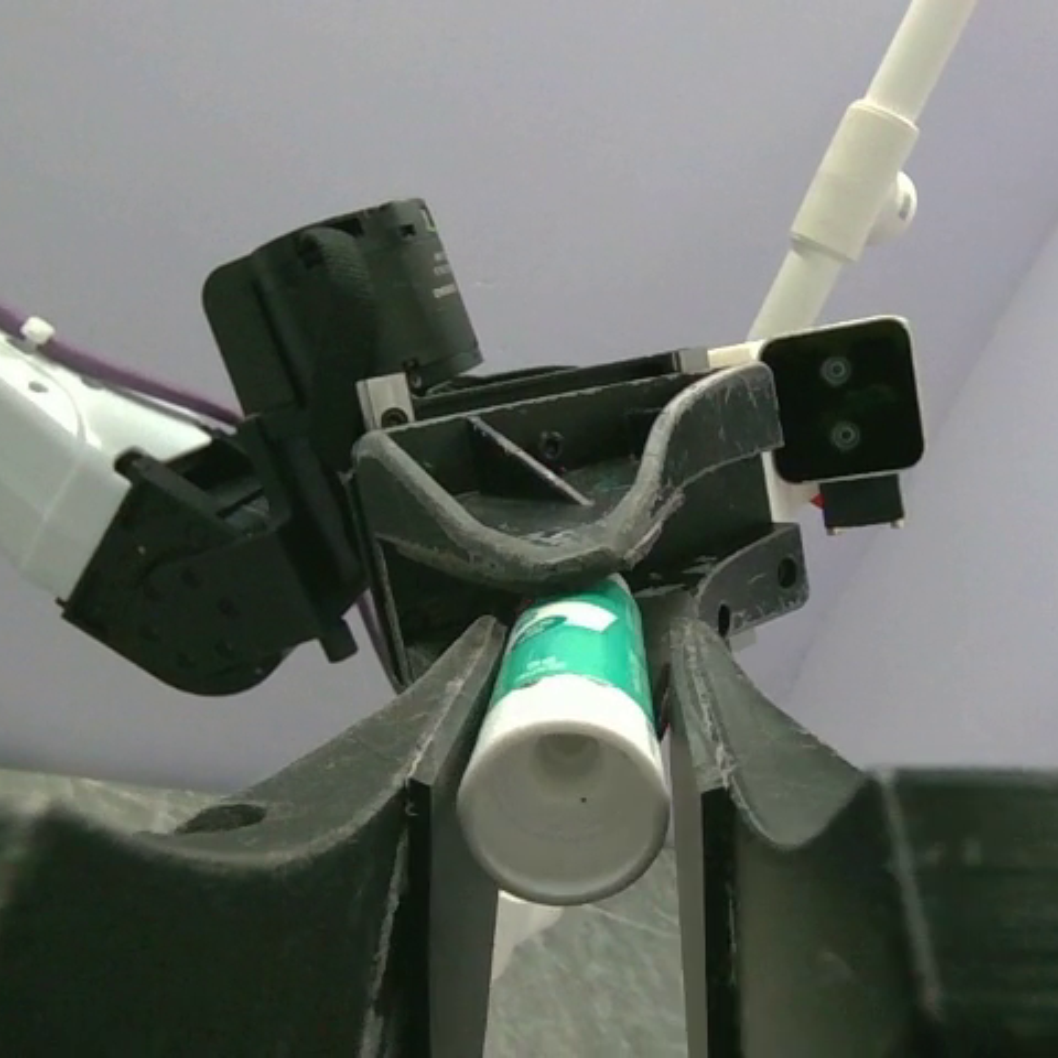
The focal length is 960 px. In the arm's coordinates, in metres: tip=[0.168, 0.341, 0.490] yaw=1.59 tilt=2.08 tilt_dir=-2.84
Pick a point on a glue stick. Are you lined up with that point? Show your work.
Glue stick: at (560, 805)
Where the gripper would land if it went straight down: (597, 644)
Offset right in the image ≈ -0.004 m
Offset up in the image ≈ -0.056 m
Image right, in the arm's axes = (cos(yaw), sin(yaw)) = (cos(1.59), sin(1.59)) = (-0.019, 1.000)
Image up, in the arm's axes = (-sin(yaw), cos(yaw)) = (-1.000, -0.019)
Move = offset right * image right + offset up * image up = -0.004 * (-0.019, 1.000) + (-0.056) * (-1.000, -0.019) = (0.056, -0.003) m
Goal = tip + move = (0.168, 0.341) + (0.056, -0.003) = (0.224, 0.338) m
Length of the move = sqrt(0.056^2 + (-0.003)^2) = 0.056 m
Lined up (within 0.02 m)? 0.056 >= 0.02, so no
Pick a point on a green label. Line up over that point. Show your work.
Green label: at (574, 638)
Where the gripper would land if it went straight down: (597, 644)
Offset right in the image ≈ -0.006 m
Offset up in the image ≈ -0.023 m
Image right, in the arm's axes = (cos(yaw), sin(yaw)) = (cos(1.59), sin(1.59)) = (-0.019, 1.000)
Image up, in the arm's axes = (-sin(yaw), cos(yaw)) = (-1.000, -0.019)
Move = offset right * image right + offset up * image up = -0.006 * (-0.019, 1.000) + (-0.023) * (-1.000, -0.019) = (0.023, -0.006) m
Goal = tip + move = (0.168, 0.341) + (0.023, -0.006) = (0.191, 0.335) m
Length of the move = sqrt(0.023^2 + (-0.006)^2) = 0.024 m
Lined up before moving (within 0.02 m)? 0.024 >= 0.02, so no
